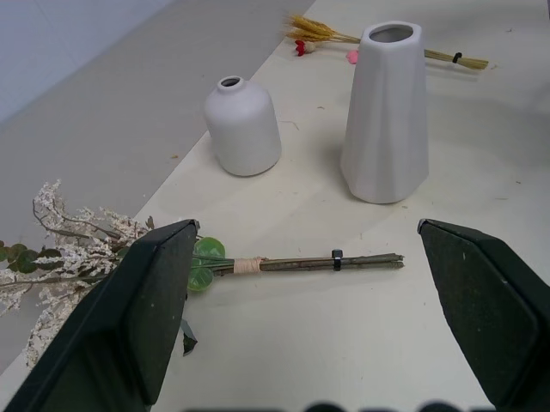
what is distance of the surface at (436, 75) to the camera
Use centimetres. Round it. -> approximately 43 centimeters
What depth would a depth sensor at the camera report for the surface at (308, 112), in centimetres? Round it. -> approximately 42 centimeters
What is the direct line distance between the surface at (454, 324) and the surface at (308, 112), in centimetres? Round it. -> approximately 37 centimeters
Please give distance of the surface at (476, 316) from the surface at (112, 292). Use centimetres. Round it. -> approximately 8 centimeters
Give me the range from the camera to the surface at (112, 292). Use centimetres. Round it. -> approximately 6 centimeters
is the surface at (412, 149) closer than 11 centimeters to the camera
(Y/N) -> N
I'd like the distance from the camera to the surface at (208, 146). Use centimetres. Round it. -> approximately 41 centimeters
